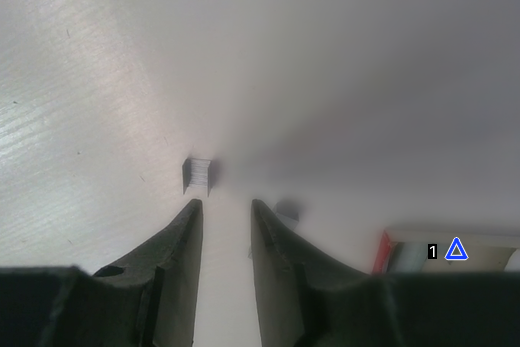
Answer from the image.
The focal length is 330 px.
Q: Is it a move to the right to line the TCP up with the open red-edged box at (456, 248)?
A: yep
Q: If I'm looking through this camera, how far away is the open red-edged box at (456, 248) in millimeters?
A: 157 mm
